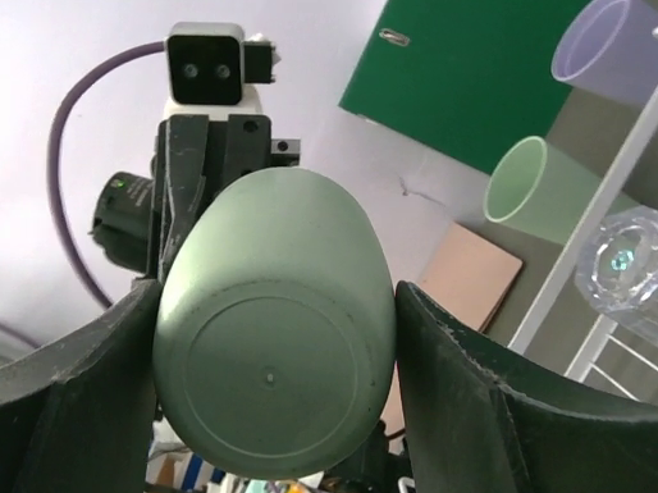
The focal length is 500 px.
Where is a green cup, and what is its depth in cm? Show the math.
Position in the image: (540, 191)
Endpoints: (517, 229), (561, 152)
Size in the image = sqrt((561 - 517)^2 + (229 - 152)^2) = 89 px
Actual size ≈ 7.7 cm
Distance from the camera = focal length * actual size / size in the image = 500 * 7.7 / 89 = 43.3 cm
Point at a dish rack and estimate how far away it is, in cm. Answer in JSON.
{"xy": [602, 338], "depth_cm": 39.6}
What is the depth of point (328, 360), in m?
0.103
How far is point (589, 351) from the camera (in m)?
0.398
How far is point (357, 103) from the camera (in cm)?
72.0
